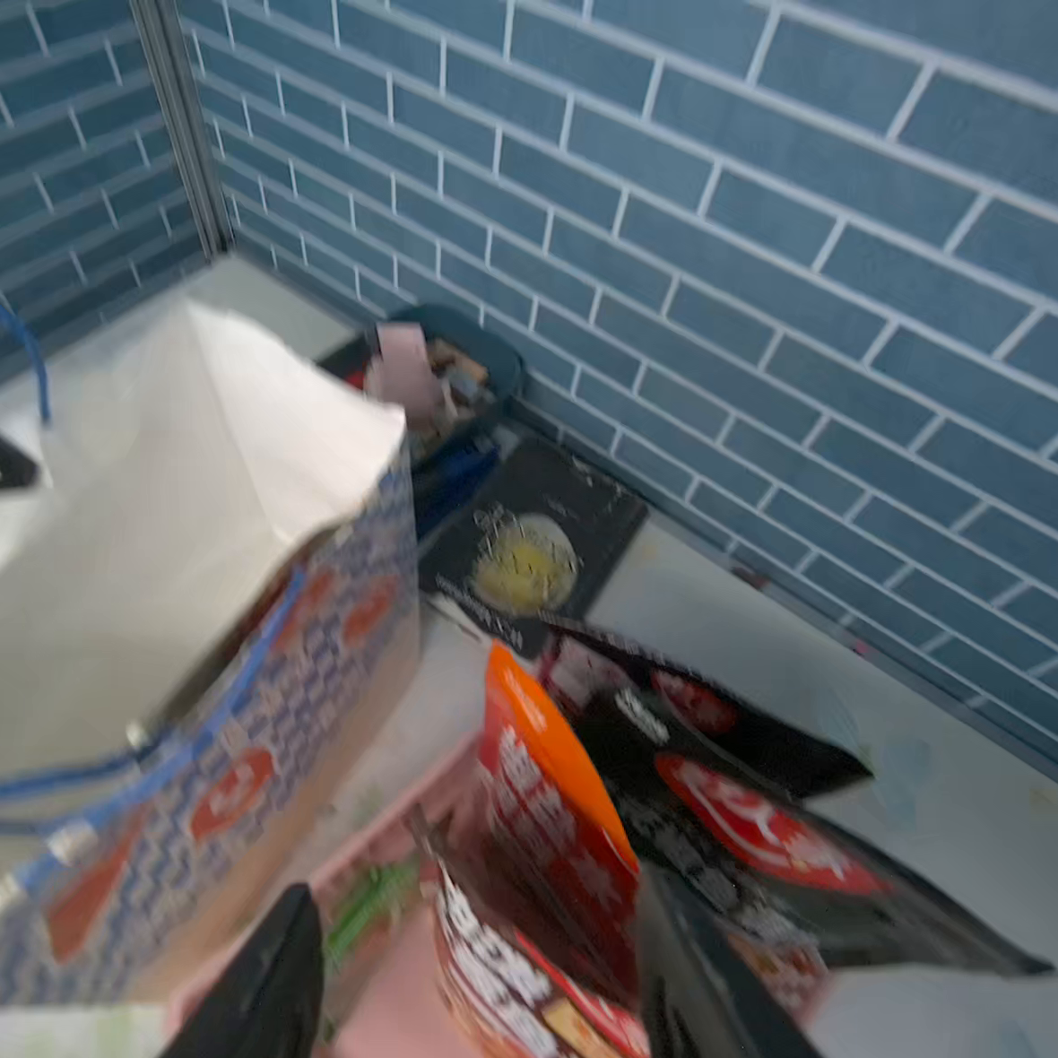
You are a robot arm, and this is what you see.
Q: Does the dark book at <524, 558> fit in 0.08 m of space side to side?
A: No
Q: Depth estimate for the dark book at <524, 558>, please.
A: 58.6 cm
